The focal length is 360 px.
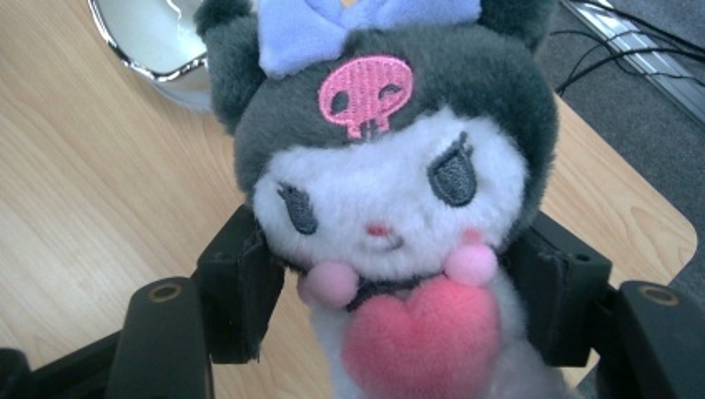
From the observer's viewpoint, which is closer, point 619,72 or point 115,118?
point 115,118

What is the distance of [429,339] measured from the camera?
6.7 centimetres

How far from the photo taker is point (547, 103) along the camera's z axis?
2.56 inches

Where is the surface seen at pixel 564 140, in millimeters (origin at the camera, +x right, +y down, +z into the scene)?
(203, -56, 343)

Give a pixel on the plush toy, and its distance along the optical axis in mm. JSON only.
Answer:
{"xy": [391, 190], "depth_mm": 68}

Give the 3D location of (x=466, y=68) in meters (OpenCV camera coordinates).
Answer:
(0.020, -0.023, 0.063)

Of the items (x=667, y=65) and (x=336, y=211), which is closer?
(x=336, y=211)

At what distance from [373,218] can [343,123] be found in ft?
0.061

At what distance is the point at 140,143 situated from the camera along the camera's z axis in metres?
0.333

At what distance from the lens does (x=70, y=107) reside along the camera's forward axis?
1.100 feet

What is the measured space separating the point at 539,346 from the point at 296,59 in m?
0.074

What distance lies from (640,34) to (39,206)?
60.48 inches

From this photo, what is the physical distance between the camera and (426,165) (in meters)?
0.067

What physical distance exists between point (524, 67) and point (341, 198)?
0.040 m

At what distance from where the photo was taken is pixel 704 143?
1097 millimetres

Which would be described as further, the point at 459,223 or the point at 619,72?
the point at 619,72

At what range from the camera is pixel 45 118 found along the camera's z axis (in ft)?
1.095

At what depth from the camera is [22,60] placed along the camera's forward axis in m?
0.339
